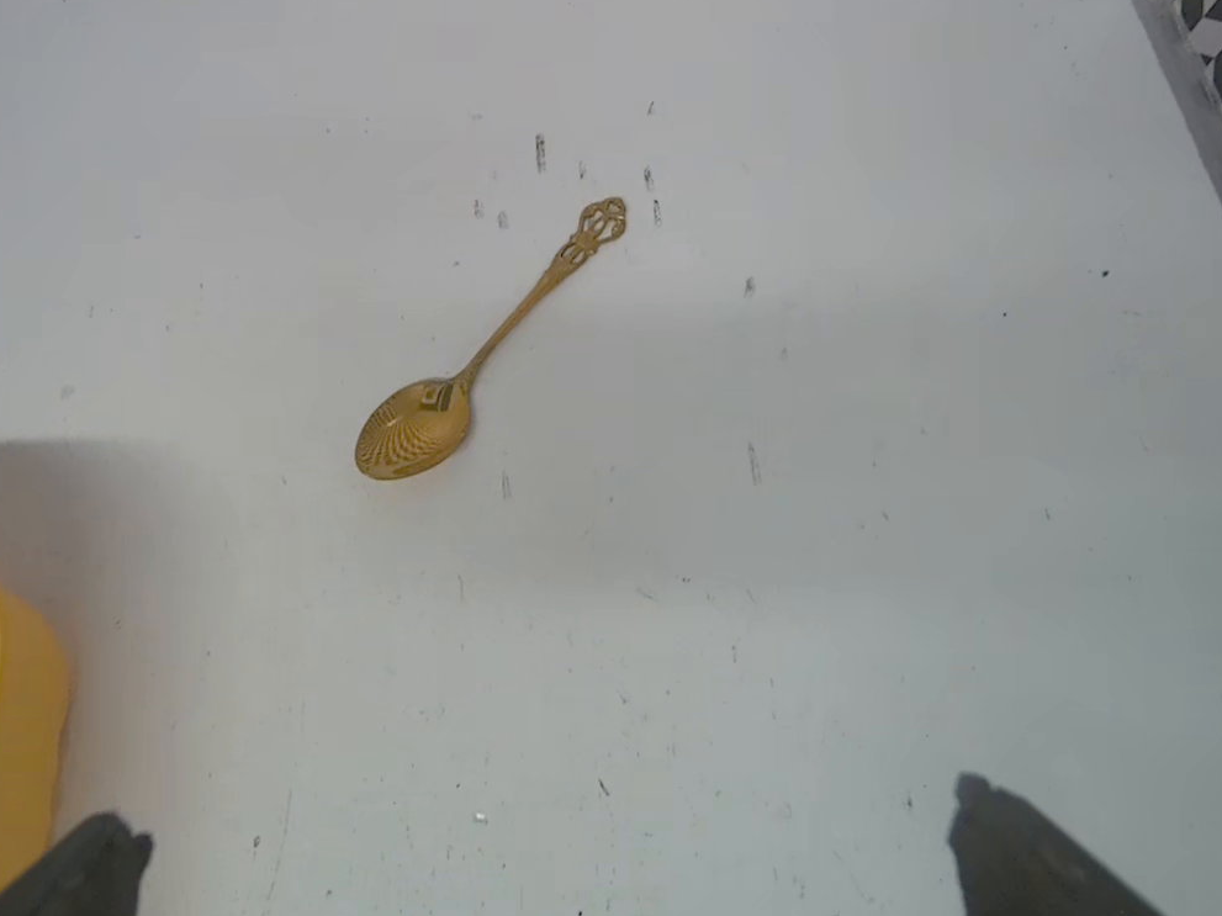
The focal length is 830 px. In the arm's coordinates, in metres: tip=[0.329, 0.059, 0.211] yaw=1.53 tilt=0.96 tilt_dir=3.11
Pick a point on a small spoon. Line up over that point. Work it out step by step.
Small spoon: pixel (413, 430)
Going straight down, the gripper lands at: (503, 841)
Gap right in the picture ≈ -0.035 m
Gap up in the picture ≈ 0.132 m
Picture right, in the arm's axes = (cos(yaw), sin(yaw)) = (cos(1.53), sin(1.53)) = (0.041, 0.999)
Picture up, in the arm's axes = (-sin(yaw), cos(yaw)) = (-0.999, 0.041)
Move = gap right × picture right + gap up × picture up = -0.035 × (0.041, 0.999) + 0.132 × (-0.999, 0.041) = (-0.133, -0.030) m
Target = tip + move = (0.329, 0.059) + (-0.133, -0.030) = (0.196, 0.029) m
Distance to move = √((-0.133)² + (-0.030)²) = 0.136 m
Lined up already (within 0.02 m)? 0.136 ≥ 0.02, so no
